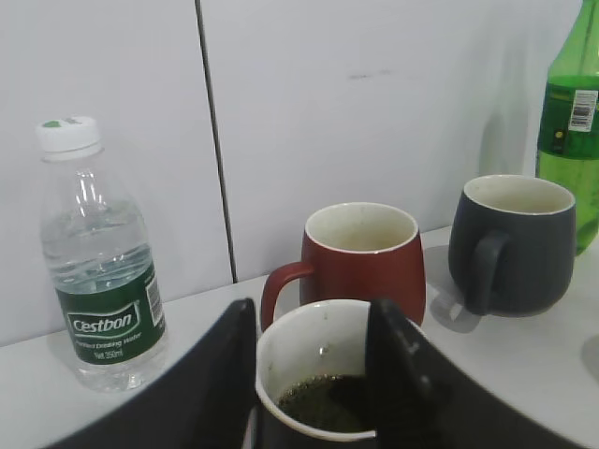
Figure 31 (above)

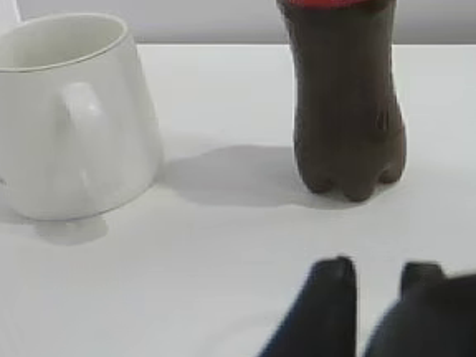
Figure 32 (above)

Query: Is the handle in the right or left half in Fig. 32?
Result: left
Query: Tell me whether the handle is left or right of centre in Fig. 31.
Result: right
